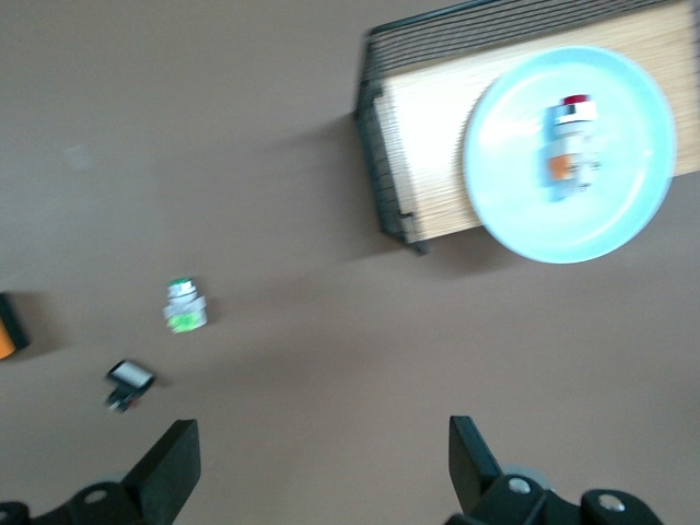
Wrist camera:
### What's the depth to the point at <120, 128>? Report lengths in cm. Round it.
About 51 cm

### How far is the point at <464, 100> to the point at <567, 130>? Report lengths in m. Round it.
About 0.09 m

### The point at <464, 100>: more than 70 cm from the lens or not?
No

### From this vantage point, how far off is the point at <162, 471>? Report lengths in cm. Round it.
About 12 cm

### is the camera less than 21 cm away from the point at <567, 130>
No

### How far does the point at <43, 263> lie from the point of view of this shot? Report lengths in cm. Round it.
About 53 cm

